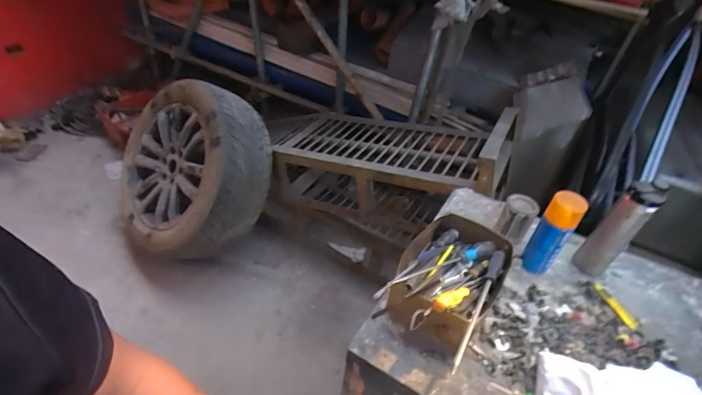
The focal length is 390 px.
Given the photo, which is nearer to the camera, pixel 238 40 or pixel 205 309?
pixel 205 309

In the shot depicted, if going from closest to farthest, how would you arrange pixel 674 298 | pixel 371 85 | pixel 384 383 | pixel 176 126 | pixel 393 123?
pixel 384 383
pixel 674 298
pixel 176 126
pixel 393 123
pixel 371 85

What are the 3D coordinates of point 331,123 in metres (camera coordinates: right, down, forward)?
(-0.088, -0.336, 1.770)

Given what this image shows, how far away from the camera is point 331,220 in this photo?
1.714 m

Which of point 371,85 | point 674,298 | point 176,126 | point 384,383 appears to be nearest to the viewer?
point 384,383

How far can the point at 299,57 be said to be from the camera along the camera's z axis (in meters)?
2.146

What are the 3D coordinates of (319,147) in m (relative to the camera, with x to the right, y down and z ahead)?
(-0.135, -0.213, 1.651)

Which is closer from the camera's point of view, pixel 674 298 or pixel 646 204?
pixel 646 204

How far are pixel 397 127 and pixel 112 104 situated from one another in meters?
1.617

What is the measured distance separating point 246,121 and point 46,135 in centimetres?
151.1

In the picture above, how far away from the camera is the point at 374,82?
1.993 metres

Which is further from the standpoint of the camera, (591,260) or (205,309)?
(205,309)

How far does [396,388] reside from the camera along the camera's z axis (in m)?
0.690

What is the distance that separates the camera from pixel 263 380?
136.2cm

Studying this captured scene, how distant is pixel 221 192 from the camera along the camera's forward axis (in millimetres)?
1389

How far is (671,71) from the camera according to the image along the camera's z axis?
147.8cm

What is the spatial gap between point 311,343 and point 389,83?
1.309 metres

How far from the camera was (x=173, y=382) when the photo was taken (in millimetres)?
383

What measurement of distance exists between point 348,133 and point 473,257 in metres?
1.043

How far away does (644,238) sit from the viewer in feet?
6.141

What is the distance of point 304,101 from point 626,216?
163.8cm

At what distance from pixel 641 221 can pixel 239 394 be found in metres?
1.268

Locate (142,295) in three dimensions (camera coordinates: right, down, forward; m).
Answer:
(-0.815, 0.385, 1.516)
